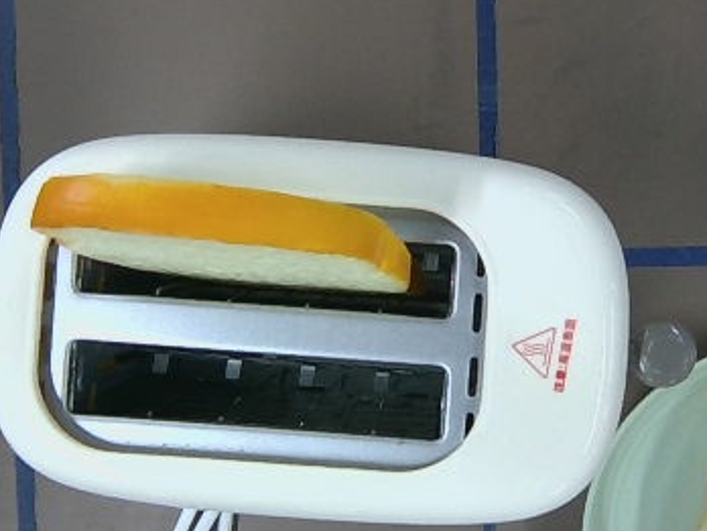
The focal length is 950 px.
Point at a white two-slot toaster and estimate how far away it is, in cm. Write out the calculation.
Pixel: (458, 399)
Edges: (295, 514), (320, 141)
Apparent span = sqrt((320 - 295)^2 + (514 - 141)^2) = 374 px
True span ≈ 12.9 cm
Distance from the camera = focal length * true span / apparent span = 950 * 12.9 / 374 = 32.8 cm
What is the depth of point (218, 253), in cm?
27.1
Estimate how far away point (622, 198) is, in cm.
48.3
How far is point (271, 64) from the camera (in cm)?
48.0
